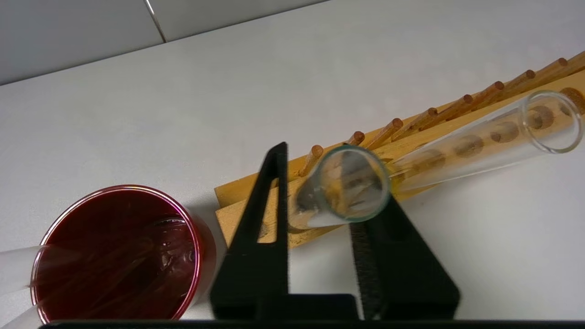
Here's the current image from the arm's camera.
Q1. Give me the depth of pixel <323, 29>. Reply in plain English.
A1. Close to 31.2 cm.

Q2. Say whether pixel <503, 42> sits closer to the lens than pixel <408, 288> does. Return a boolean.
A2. false

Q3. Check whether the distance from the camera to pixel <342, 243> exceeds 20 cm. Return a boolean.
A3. true

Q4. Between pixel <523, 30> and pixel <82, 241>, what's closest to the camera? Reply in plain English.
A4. Should be pixel <82, 241>.

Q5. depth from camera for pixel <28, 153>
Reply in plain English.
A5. 25.1 cm or so.

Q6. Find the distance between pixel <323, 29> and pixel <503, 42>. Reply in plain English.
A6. My estimate is 20.5 cm.

